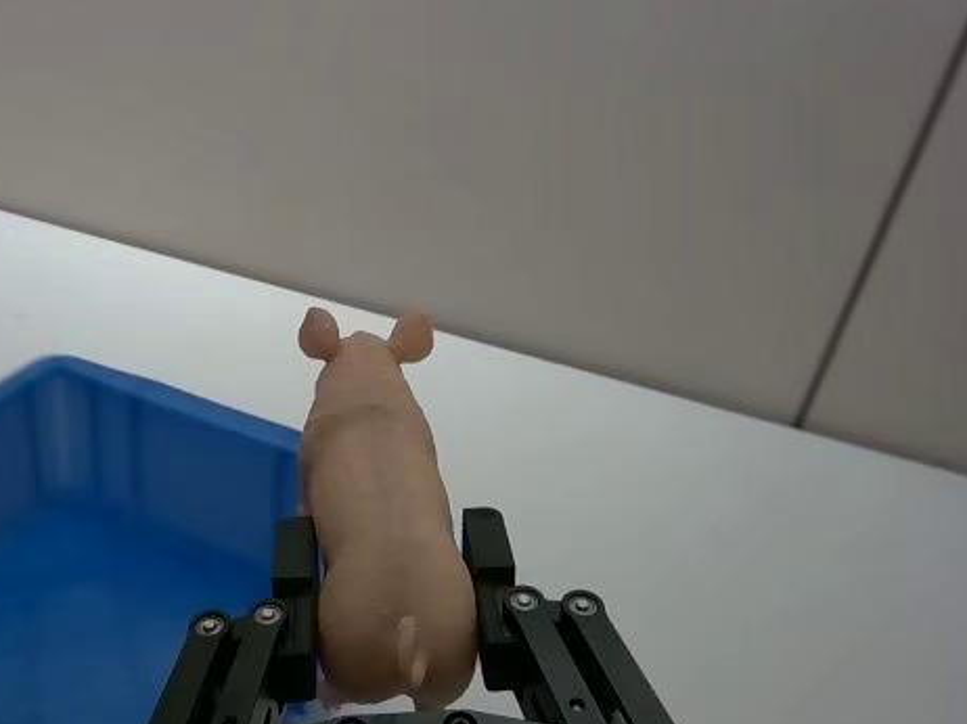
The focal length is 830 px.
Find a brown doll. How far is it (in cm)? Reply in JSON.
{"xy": [396, 601], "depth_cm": 14.7}
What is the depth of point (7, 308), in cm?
56.0
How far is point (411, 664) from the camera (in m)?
0.14
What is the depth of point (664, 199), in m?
0.52
